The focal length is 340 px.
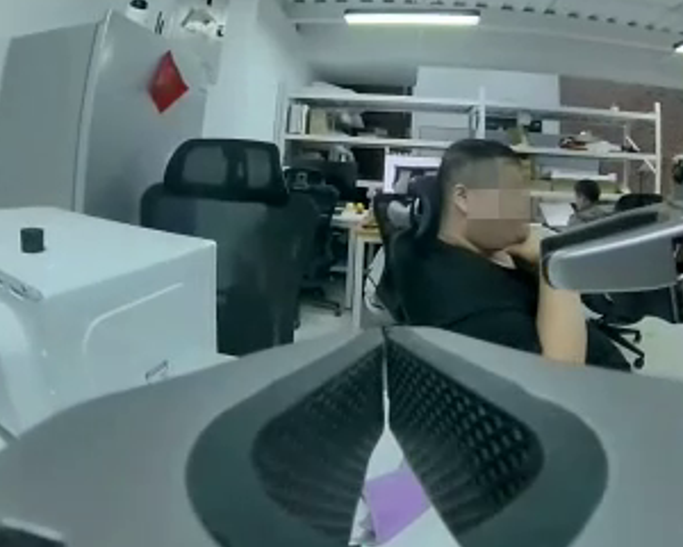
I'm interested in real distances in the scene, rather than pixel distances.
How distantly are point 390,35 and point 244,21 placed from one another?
9.984 feet

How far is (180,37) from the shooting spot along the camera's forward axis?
6.532ft

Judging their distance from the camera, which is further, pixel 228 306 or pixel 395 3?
pixel 395 3

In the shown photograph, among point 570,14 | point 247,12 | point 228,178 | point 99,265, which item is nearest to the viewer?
point 99,265

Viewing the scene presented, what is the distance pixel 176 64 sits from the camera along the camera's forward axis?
4.273 ft

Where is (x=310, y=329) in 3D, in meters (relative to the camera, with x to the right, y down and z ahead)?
(-0.325, 0.594, 3.815)

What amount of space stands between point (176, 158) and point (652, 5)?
6042mm

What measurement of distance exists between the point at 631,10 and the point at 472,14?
108.50 inches

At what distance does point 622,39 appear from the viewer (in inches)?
136.28

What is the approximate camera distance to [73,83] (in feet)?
3.252

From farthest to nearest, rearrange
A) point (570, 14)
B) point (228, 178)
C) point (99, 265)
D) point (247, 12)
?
1. point (570, 14)
2. point (247, 12)
3. point (228, 178)
4. point (99, 265)

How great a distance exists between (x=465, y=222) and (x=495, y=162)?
0.711 ft

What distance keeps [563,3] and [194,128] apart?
203.55 inches

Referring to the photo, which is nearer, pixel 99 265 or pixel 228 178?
pixel 99 265

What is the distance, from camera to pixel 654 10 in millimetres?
2713

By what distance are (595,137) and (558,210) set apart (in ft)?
6.418

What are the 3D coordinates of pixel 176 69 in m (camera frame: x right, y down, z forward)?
(-0.780, -0.855, 1.304)

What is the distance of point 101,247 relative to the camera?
0.578 meters

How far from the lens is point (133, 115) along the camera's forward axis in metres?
1.185

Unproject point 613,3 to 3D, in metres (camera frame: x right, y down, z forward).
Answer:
(3.847, -3.517, 2.871)

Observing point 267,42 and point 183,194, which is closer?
point 183,194

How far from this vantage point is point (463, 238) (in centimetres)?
109.4

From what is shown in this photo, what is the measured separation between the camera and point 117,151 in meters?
1.174
